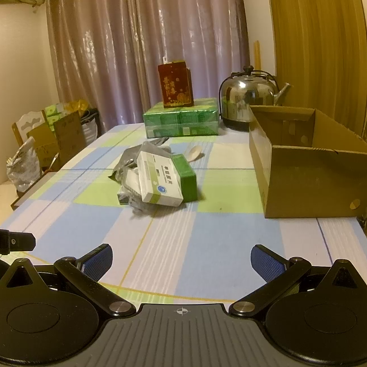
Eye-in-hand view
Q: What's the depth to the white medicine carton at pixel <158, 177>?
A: 15.1 inches from the camera.
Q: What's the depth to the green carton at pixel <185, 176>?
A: 14.9 inches from the camera.
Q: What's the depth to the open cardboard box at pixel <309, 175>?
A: 10.9 inches from the camera.
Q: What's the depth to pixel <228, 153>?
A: 22.6 inches from the camera.
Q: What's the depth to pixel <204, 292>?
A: 9.1 inches from the camera.
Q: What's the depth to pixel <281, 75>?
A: 28.4 inches from the camera.
